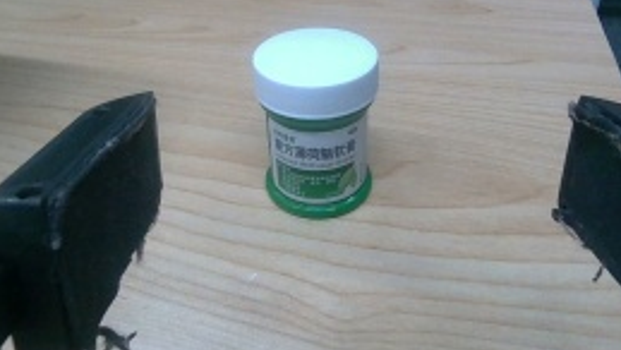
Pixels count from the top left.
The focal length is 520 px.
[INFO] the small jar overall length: 6 centimeters
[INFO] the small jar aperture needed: 3 centimeters
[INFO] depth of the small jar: 16 centimeters
